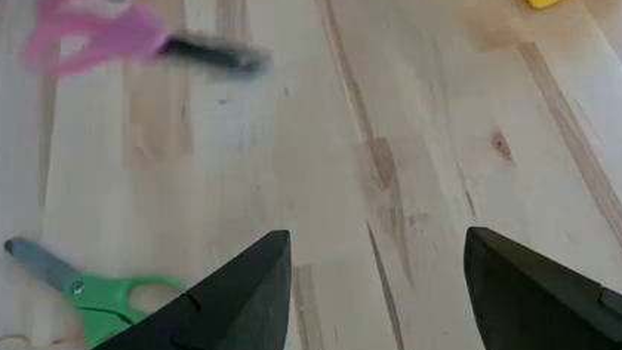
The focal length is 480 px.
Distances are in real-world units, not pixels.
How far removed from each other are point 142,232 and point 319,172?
0.100 metres

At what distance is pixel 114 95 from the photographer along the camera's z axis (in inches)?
12.39

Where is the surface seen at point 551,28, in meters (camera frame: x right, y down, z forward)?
(0.156, -0.095, 0.302)

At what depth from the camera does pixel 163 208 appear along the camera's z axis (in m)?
0.272

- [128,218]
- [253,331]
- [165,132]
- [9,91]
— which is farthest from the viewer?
[9,91]

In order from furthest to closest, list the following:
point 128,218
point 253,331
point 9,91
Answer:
point 9,91, point 128,218, point 253,331

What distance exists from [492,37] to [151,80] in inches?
8.71

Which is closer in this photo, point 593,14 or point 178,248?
point 178,248

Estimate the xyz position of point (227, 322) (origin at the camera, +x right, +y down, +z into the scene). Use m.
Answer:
(-0.011, 0.020, 0.067)

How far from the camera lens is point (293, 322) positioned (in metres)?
0.233

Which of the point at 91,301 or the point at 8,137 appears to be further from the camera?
the point at 8,137

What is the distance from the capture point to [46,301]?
0.253 meters

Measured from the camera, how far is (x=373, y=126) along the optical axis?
0.281 m

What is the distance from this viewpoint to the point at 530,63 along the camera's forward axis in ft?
0.955

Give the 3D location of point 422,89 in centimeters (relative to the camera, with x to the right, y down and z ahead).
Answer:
(6.8, -5.2, 29.0)

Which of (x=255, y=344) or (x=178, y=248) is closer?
(x=255, y=344)

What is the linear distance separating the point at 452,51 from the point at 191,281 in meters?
0.207

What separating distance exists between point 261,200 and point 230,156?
3.5cm

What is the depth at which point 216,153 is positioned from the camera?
0.285 meters

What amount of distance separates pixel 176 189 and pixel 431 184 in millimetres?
142

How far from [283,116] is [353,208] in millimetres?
74

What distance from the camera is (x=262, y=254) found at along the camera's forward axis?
0.093m

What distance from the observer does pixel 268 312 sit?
0.276ft
